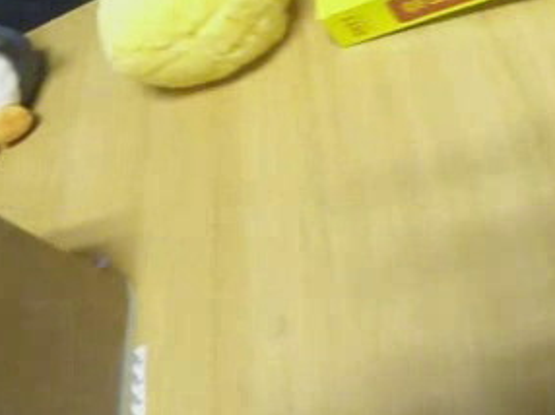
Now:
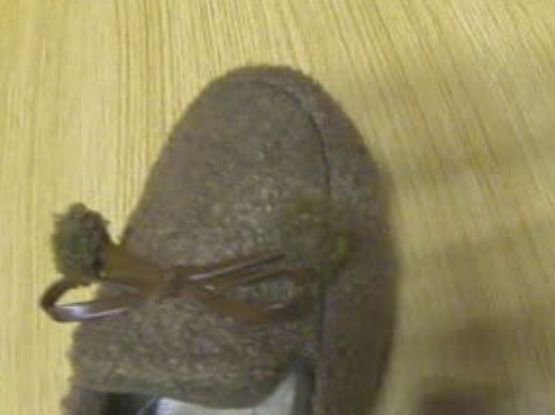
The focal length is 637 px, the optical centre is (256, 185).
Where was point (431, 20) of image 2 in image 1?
out of view
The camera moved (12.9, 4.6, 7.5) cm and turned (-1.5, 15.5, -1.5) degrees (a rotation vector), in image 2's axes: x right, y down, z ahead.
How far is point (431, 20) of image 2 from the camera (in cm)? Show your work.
Same point in image 1: out of view, so can't triangulate
Depth by eye ~ 27.8 cm
